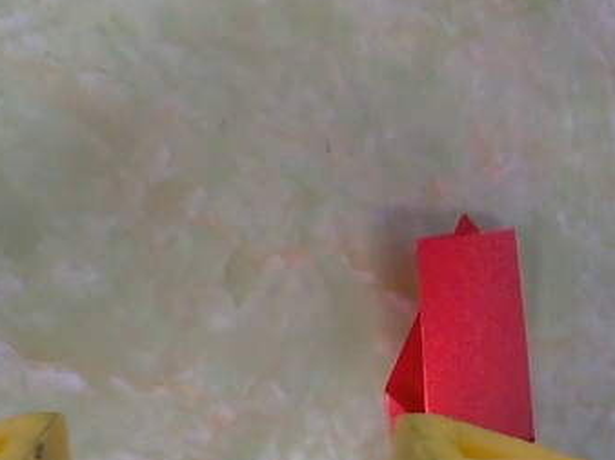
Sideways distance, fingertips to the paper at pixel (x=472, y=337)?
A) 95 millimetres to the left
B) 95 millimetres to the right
B

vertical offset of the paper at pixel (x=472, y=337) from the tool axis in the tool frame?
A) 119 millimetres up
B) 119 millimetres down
B

